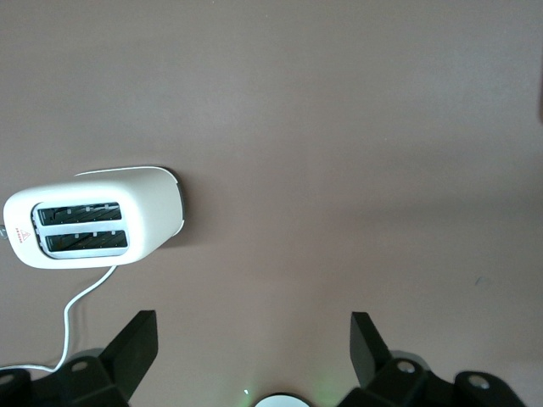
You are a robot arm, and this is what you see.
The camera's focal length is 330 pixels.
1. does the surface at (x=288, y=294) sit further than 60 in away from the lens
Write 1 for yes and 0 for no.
0
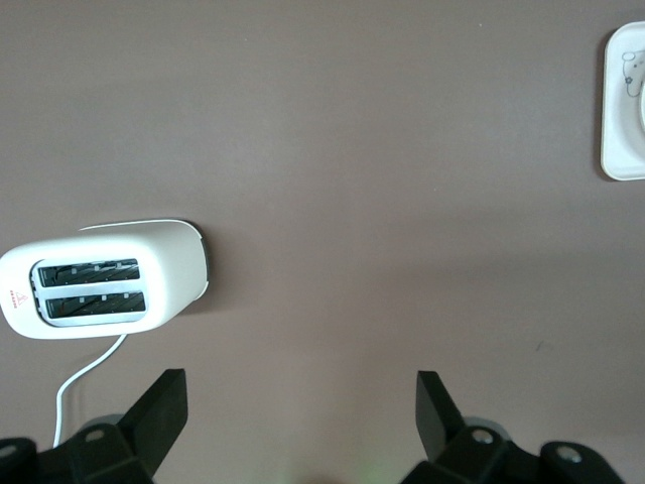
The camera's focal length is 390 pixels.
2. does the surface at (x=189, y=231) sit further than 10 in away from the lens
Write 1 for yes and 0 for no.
1
